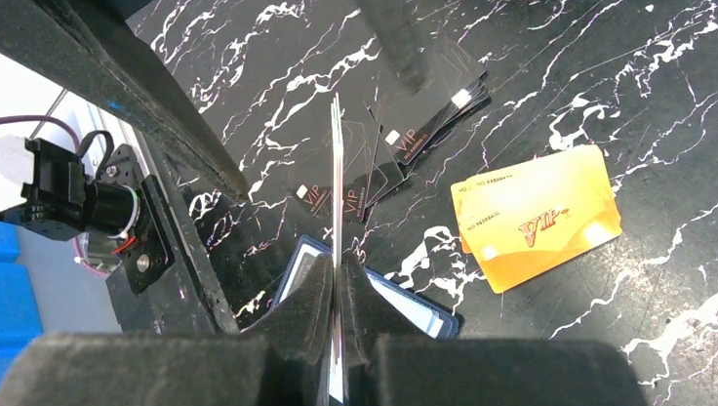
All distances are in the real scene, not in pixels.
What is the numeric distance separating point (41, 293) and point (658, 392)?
70.7cm

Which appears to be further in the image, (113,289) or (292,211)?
(113,289)

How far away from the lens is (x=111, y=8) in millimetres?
130

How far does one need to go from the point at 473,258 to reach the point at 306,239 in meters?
0.146

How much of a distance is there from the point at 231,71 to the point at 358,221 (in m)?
0.251

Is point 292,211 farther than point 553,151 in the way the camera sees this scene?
Yes

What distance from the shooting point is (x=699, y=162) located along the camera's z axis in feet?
0.850

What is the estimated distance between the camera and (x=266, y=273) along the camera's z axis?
396 millimetres

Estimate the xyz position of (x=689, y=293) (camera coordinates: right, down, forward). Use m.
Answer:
(0.190, 0.052, 0.249)

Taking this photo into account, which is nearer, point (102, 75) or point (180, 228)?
point (102, 75)

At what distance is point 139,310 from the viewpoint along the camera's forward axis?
470mm

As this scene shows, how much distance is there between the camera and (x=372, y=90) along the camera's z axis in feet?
1.248

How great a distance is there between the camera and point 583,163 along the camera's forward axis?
277mm

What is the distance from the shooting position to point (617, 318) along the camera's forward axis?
26.2 centimetres

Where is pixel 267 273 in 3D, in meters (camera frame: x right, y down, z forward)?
(-0.086, 0.067, 0.395)

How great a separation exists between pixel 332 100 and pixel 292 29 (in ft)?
0.350

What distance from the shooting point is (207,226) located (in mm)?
446

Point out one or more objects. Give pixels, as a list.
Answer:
- card [336, 163]
